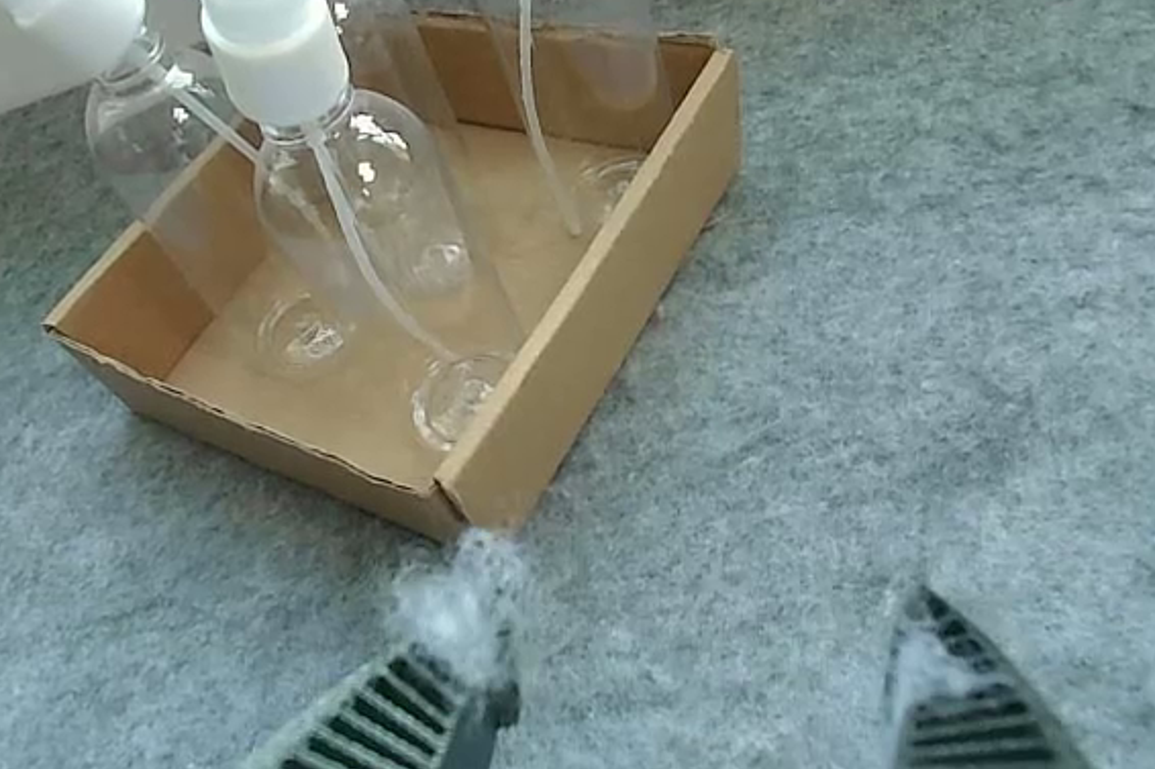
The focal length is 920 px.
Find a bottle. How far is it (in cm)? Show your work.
Pixel: (358, 198)
Edges: (277, 241), (431, 135)
Apparent span = √((431 - 277)² + (241 - 135)²) = 187 px
Physical span ≈ 4.1 cm
Distance = focal length × physical span / apparent span = 920 × 4.1 / 187 = 20.2 cm
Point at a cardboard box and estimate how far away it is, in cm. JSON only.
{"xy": [131, 317], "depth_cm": 28.1}
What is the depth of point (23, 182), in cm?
39.3
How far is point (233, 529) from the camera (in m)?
0.260
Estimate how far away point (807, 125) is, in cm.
28.6
